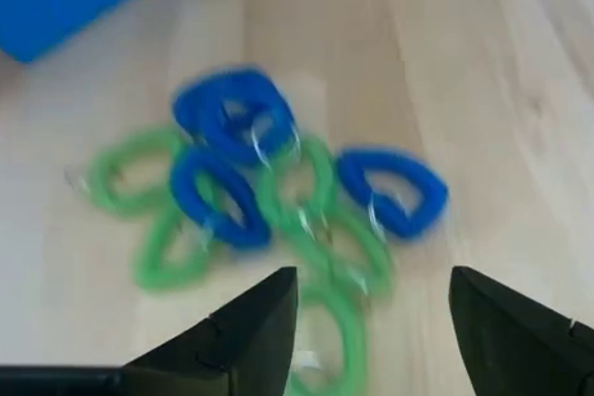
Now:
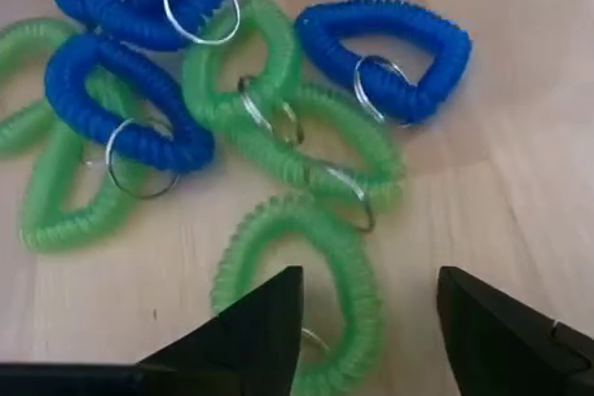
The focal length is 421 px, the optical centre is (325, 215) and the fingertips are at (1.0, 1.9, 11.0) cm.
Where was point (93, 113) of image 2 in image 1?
[199, 204]
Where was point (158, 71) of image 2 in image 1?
[241, 180]
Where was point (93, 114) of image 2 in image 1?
[199, 205]
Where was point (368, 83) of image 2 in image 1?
[378, 208]
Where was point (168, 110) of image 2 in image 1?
[244, 207]
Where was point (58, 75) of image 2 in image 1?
[177, 173]
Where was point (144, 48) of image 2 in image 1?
[233, 162]
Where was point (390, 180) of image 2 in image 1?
[385, 278]
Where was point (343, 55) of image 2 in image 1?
[364, 186]
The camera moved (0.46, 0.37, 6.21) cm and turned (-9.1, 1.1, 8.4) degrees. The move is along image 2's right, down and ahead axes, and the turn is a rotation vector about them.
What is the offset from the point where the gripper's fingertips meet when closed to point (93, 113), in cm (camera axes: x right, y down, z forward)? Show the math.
Same point in image 1: (199, 204)
Lens distortion: small
With the camera's turn undone = (199, 204) rotated by (9.1, -1.1, -8.4) degrees = (183, 156)
Parallax in x = 183 - 93 = 90 px
Pixels from centre = 183 - 325 = -142 px
Depth = (focal length * move right - pixels from centre * move ahead) / parallax = (421 * 0.46 - (-142) * 6.21) / 90 = (193.66 - (-881.82)) / 90 = 1075.48 / 90 = 11.9 cm
Right of the camera = (x - centre x) * depth / focal length = (93 - 325) * 11.9 / 421 = -6.6 cm
Down from the camera = (y - centre y) * depth / focal length = (113 - 215) * 11.9 / 421 = -2.9 cm
Offset = (right, down, depth) - fingertips = (-6.6, -2.9, 11.9) - (1.0, 1.9, 11.0) = (-7.6, -4.8, 0.9) cm
Is that point where the fingertips would close? no
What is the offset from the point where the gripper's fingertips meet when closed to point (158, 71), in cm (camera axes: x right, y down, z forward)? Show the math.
Same point in image 1: (241, 180)
Lens distortion: small
With the camera's turn undone = (241, 180) rotated by (9.1, -1.1, -8.4) degrees = (221, 125)
Parallax in x = 221 - 158 = 63 px
Pixels from centre = 221 - 325 = -104 px
Depth = (focal length * move right - pixels from centre * move ahead) / parallax = (421 * 0.46 - (-104) * 6.21) / 63 = (193.66 - (-645.84)) / 63 = 839.5 / 63 = 13.3 cm
Right of the camera = (x - centre x) * depth / focal length = (158 - 325) * 13.3 / 421 = -5.3 cm
Down from the camera = (y - centre y) * depth / focal length = (71 - 215) * 13.3 / 421 = -4.5 cm
Offset = (right, down, depth) - fingertips = (-5.3, -4.5, 13.3) - (1.0, 1.9, 11.0) = (-6.3, -6.4, 2.3) cm
Is that point where the fingertips would close? no
